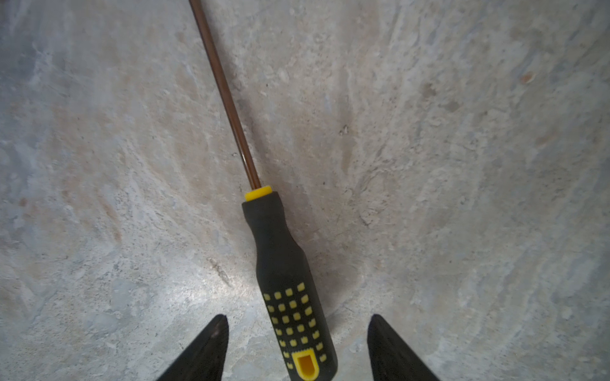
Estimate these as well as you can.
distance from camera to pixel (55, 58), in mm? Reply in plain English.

Pixel (55, 58) sits about 105 millimeters away.

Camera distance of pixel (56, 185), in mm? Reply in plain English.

It's roughly 117 millimeters from the lens.

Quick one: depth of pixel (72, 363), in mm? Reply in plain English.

Depth: 137 millimeters.

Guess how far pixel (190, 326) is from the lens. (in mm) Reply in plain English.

Somewhere near 129 millimeters.

